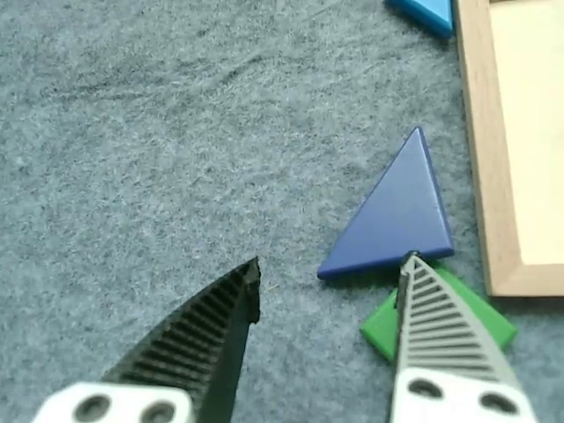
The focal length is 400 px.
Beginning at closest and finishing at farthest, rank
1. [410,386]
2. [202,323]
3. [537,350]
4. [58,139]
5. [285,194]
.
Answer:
1. [410,386]
2. [202,323]
3. [537,350]
4. [285,194]
5. [58,139]

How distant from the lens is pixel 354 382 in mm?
139

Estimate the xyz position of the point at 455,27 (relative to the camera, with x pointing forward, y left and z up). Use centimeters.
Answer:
(15.2, -6.6, 7.0)

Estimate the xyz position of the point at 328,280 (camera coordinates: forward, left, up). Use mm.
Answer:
(148, -17, -26)

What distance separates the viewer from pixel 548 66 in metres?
0.140

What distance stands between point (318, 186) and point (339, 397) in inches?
3.03

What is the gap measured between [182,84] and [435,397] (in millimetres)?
157

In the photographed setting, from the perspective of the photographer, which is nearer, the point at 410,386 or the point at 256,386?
the point at 410,386

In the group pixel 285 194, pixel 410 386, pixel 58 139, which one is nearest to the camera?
pixel 410 386

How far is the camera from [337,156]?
0.157 m

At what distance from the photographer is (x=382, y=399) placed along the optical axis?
0.445 ft

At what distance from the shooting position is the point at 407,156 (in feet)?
0.458

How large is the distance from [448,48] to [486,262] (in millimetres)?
83

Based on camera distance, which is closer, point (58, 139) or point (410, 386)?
point (410, 386)

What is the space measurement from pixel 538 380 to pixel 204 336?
0.354 feet

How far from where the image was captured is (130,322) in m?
0.165

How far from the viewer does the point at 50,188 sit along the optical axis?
0.188 meters

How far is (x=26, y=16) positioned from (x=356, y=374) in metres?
0.233

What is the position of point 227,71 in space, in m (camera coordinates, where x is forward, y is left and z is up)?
(0.175, 0.024, 0.061)

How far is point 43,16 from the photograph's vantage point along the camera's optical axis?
203mm

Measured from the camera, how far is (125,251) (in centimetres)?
17.2

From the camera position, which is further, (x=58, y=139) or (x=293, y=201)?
(x=58, y=139)
